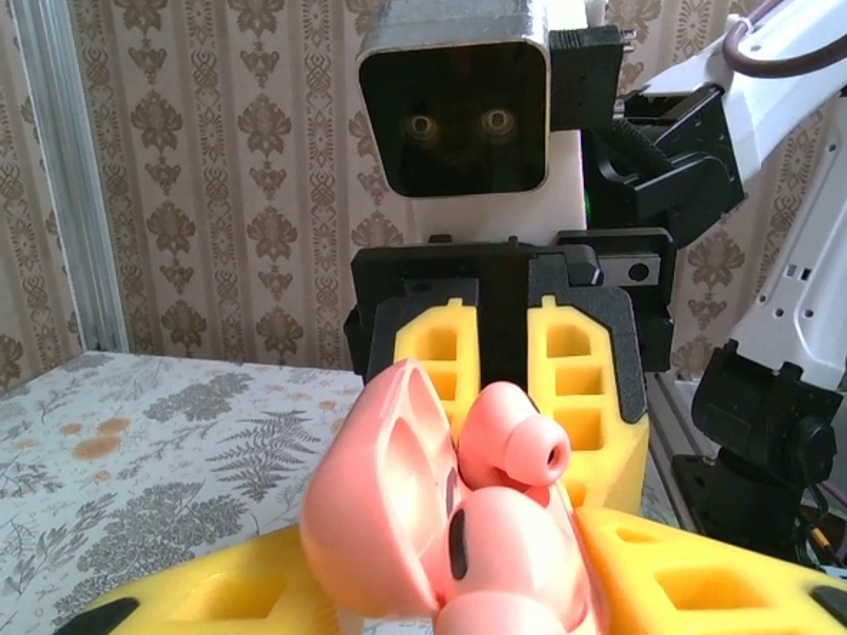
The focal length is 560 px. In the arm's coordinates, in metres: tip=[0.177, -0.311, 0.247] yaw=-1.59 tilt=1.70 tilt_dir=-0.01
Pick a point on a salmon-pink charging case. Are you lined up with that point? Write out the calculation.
Salmon-pink charging case: pixel (369, 519)
Spot straight below the gripper: (473, 532)
Offset right in the picture: about -0.011 m
Offset up in the picture: about -0.026 m (measured parallel to the ground, though from here the point appears above the landing spot)
Picture right, in the arm's axes = (cos(yaw), sin(yaw)) = (cos(-1.59), sin(-1.59)) = (-0.019, -1.000)
Picture up, in the arm's axes = (-sin(yaw), cos(yaw)) = (1.000, -0.019)
Move = offset right * picture right + offset up * picture up = -0.011 * (-0.019, -1.000) + (-0.026) * (1.000, -0.019) = (-0.026, 0.011) m
Target = tip + move = (0.177, -0.311) + (-0.026, 0.011) = (0.151, -0.300) m
Length of the move = sqrt((-0.026)^2 + 0.011^2) = 0.028 m
Lined up (within 0.02 m)? 0.028 >= 0.02, so no
